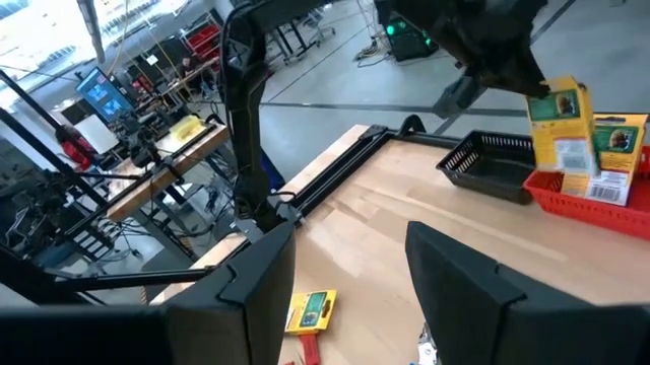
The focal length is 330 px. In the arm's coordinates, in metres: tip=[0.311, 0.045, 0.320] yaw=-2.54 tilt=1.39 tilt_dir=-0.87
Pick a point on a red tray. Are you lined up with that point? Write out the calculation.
Red tray: pixel (626, 219)
Spot straight below the gripper: below the picture
Error right in the picture ≈ 0.204 m
Error up in the picture ≈ 0.208 m
Picture right, in the arm's axes = (cos(yaw), sin(yaw)) = (cos(-2.54), sin(-2.54)) = (-0.824, -0.566)
Picture up, in the arm's axes = (-sin(yaw), cos(yaw)) = (0.566, -0.824)
Move = error right · picture right + error up · picture up = 0.204 · (-0.824, -0.566) + 0.208 · (0.566, -0.824) = (-0.050, -0.287) m
Goal = tip + move = (0.311, 0.045) + (-0.050, -0.287) = (0.261, -0.242) m
Distance to move = √((-0.050)² + (-0.287)²) = 0.291 m
Lined up (within 0.02 m)? 0.291 ≥ 0.02, so no
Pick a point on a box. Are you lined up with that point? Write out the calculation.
Box: pixel (561, 113)
Spot straight below the gripper: below the picture
Error right in the picture ≈ 0.197 m
Error up in the picture ≈ 0.282 m
Picture right, in the arm's axes = (cos(yaw), sin(yaw)) = (cos(-2.54), sin(-2.54)) = (-0.824, -0.566)
Picture up, in the arm's axes = (-sin(yaw), cos(yaw)) = (0.566, -0.824)
Move = error right · picture right + error up · picture up = 0.197 · (-0.824, -0.566) + 0.282 · (0.566, -0.824) = (-0.003, -0.344) m
Goal = tip + move = (0.311, 0.045) + (-0.003, -0.344) = (0.308, -0.299) m
Distance to move = √((-0.003)² + (-0.344)²) = 0.344 m
Lined up (within 0.02 m)? 0.344 ≥ 0.02, so no
